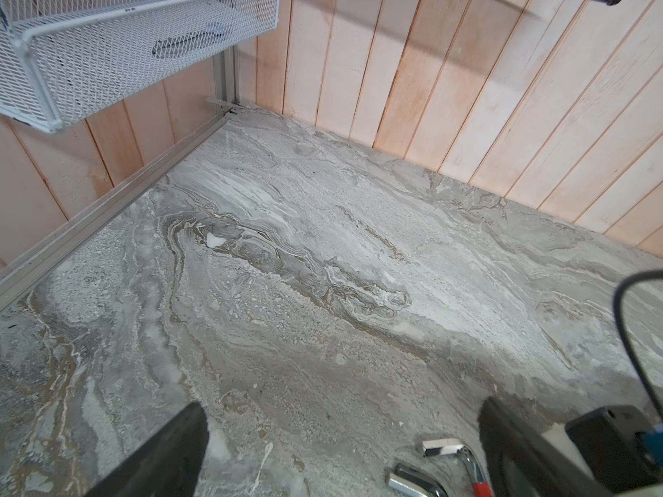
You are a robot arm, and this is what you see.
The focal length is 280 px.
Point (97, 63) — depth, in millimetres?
Close to 183 millimetres.
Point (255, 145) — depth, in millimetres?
Close to 446 millimetres.
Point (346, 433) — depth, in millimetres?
Close to 221 millimetres.
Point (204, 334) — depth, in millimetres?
Close to 249 millimetres.
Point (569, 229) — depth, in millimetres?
Close to 493 millimetres.
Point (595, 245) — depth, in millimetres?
Close to 477 millimetres.
